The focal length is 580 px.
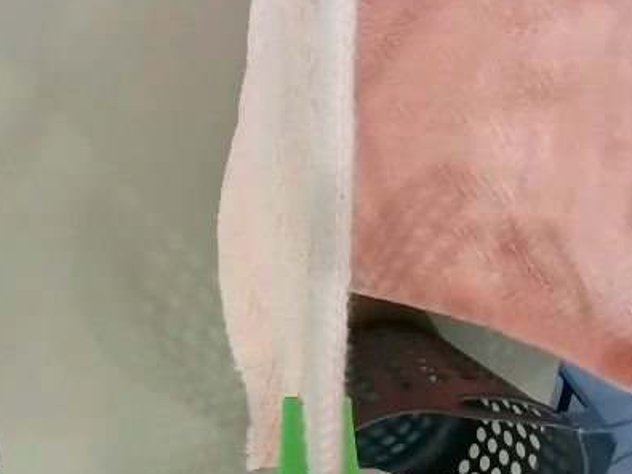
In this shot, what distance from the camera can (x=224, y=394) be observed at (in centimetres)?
52.1

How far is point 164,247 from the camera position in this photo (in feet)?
1.587

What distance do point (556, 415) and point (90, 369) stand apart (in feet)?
1.298

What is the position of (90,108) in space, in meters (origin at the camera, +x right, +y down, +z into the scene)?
(-0.186, -0.109, 0.449)

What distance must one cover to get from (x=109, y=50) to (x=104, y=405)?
32.1cm

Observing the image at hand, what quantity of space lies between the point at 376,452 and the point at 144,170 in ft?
1.162

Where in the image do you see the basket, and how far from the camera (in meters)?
[488,463], 0.501 meters

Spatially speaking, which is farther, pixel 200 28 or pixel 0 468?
pixel 0 468

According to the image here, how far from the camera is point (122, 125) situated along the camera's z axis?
0.457 m

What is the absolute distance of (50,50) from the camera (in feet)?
1.421

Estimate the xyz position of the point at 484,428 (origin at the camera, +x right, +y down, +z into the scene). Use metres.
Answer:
(0.163, 0.182, 0.521)

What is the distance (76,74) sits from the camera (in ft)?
1.447

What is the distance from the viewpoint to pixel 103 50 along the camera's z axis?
1.446 ft

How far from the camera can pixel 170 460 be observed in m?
0.528

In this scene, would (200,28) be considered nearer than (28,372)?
Yes

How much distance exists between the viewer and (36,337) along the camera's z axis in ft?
1.582

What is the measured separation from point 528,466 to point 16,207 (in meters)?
0.493
